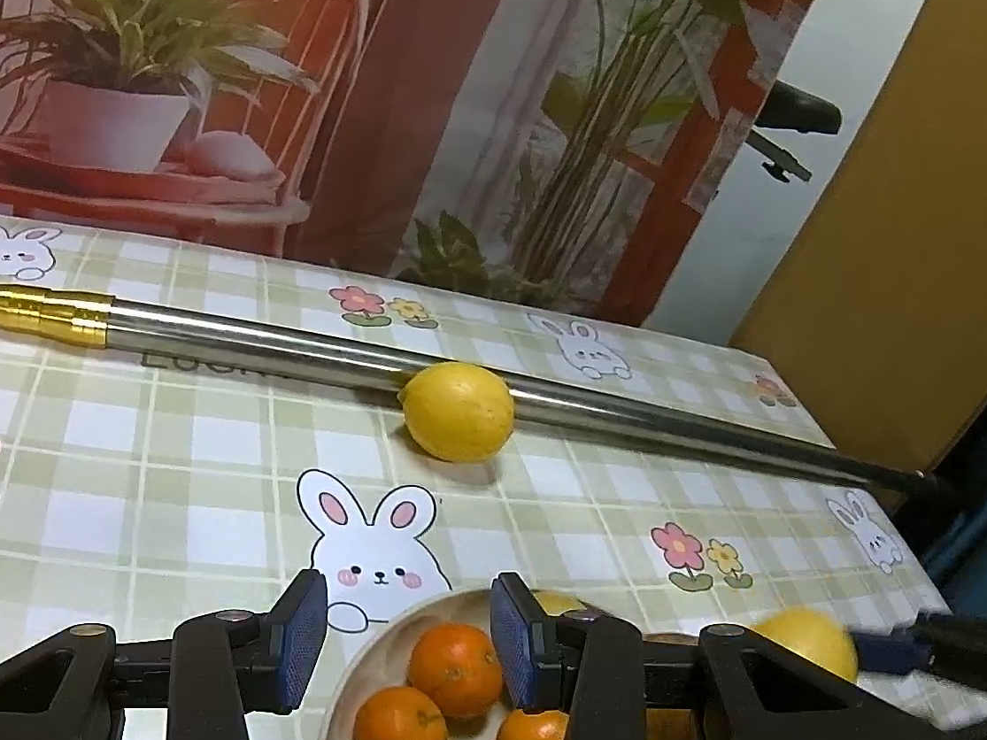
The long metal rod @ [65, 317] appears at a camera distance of 323 mm.
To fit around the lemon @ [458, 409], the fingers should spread 59 mm.
